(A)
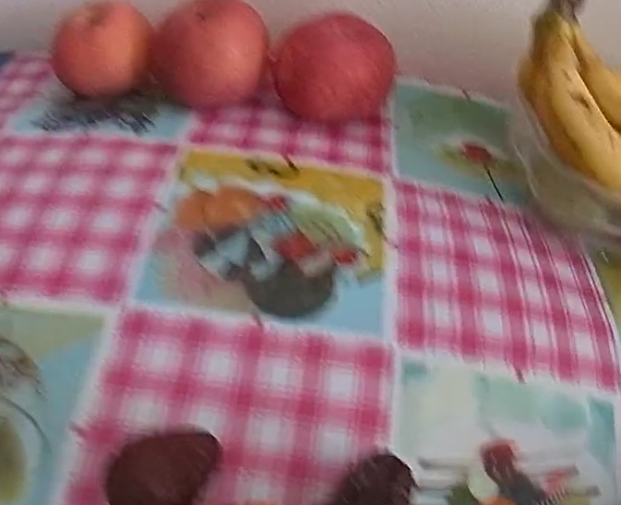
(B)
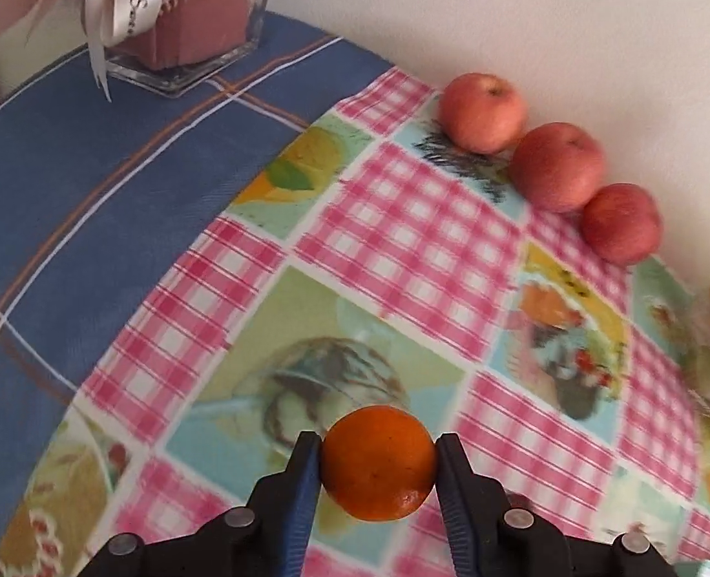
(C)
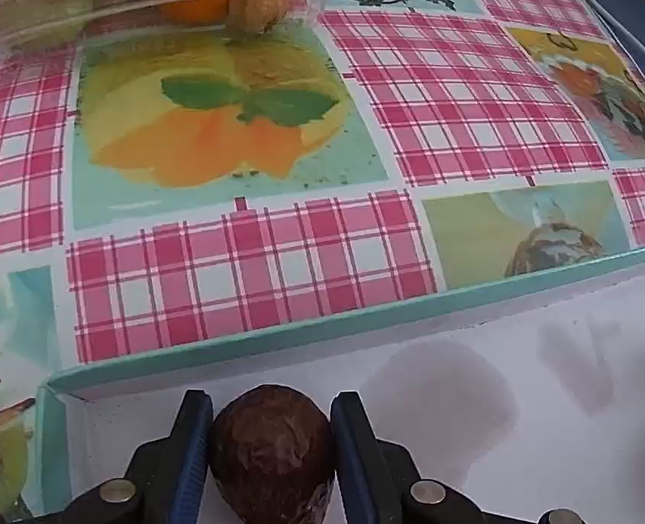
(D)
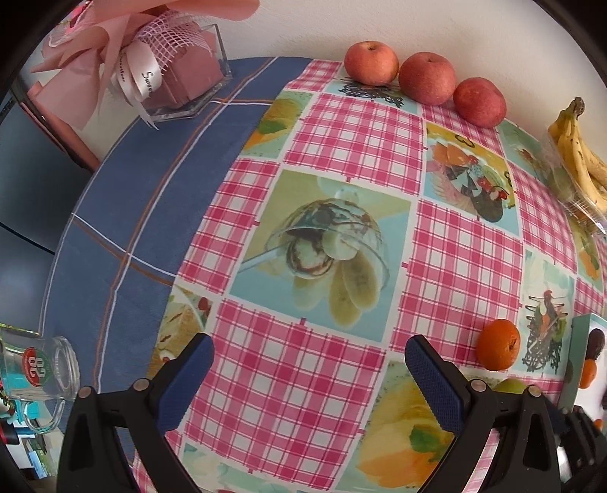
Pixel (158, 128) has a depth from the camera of 24 centimetres.
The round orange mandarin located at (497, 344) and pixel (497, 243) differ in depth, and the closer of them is the round orange mandarin located at (497, 344).
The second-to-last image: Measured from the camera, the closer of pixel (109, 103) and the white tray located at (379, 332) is the white tray located at (379, 332).
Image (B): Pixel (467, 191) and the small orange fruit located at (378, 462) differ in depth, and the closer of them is the small orange fruit located at (378, 462).
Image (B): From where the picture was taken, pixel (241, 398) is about 18 centimetres away.
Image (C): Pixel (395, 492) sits 8 centimetres from the camera.
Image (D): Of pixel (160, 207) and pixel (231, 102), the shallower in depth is pixel (160, 207).
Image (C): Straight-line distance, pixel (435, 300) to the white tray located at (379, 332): 2 centimetres.
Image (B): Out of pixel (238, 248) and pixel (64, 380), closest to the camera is pixel (64, 380).
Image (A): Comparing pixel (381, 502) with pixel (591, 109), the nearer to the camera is pixel (381, 502).
